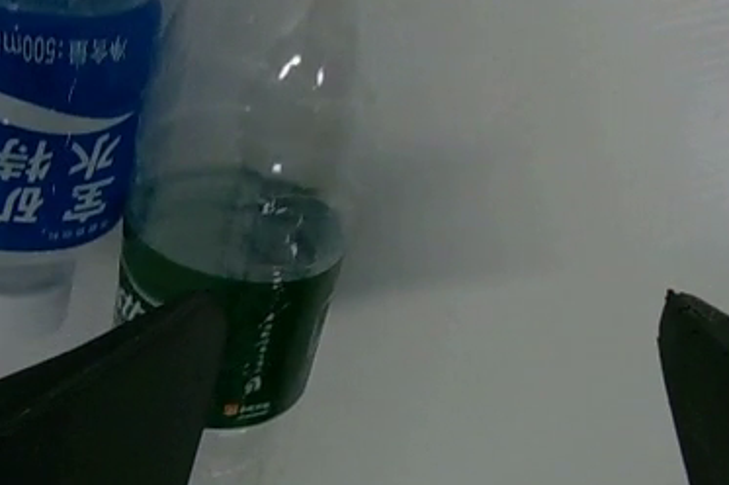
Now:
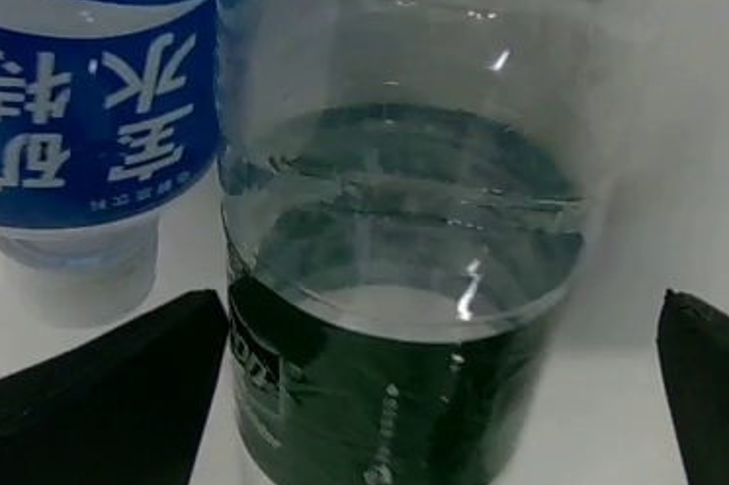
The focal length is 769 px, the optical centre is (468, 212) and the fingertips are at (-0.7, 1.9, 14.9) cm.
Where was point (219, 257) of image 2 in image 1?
[113, 279]
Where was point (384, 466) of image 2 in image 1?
[258, 376]
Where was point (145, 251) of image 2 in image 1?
[61, 288]
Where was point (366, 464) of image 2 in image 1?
[247, 377]
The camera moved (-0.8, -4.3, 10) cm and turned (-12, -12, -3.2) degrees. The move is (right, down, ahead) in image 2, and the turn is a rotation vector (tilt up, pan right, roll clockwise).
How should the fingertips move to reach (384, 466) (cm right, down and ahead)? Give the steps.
Same point in image 1: (258, 376)
Lens distortion: small
With the camera's turn undone = (258, 376) rotated by (12, 12, 3.2) degrees = (423, 202)
Disparity in y = 202 - 466 = -264 px
Pixels from centre = 202 - 212 = -10 px
Depth = (focal length * move down - pixels from centre * move ahead) / disparity = (769 * (-4.3) - (-10) * 10) / (-264) = (-3306.7 - (-100)) / (-264) = -3206.7 / (-264) = 12.1 cm
Right of the camera = (x - centre x) * depth / focal length = (384 - 468) * 12.1 / 769 = -1.3 cm
Down from the camera = (y - centre y) * depth / focal length = (466 - 212) * 12.1 / 769 = 4.0 cm
From the fingertips = (right, down, depth) - fingertips = (-1.3, 4.0, 12.1) - (-0.7, 1.9, 14.9) = (-0.6, 2.1, -2.8) cm
Between the fingers? maybe
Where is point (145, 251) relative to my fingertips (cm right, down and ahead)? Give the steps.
Same point in image 1: (61, 288)
Lens distortion: small
With the camera's turn undone = (61, 288) rotated by (12, 12, 3.2) degrees = (249, 109)
Disparity in y = 109 - 251 = -142 px
Pixels from centre = 109 - 212 = -103 px
Depth = (focal length * move down - pixels from centre * move ahead) / disparity = (769 * (-4.3) - (-103) * 10) / (-142) = (-3306.7 - (-1030)) / (-142) = -2276.7 / (-142) = 16.0 cm
Right of the camera = (x - centre x) * depth / focal length = (145 - 468) * 16.0 / 769 = -6.7 cm
Down from the camera = (y - centre y) * depth / focal length = (251 - 212) * 16.0 / 769 = 0.8 cm
From the fingertips = (right, down, depth) - fingertips = (-6.7, 0.8, 16.0) - (-0.7, 1.9, 14.9) = (-6.0, -1.1, 1.1) cm
Between the fingers? no
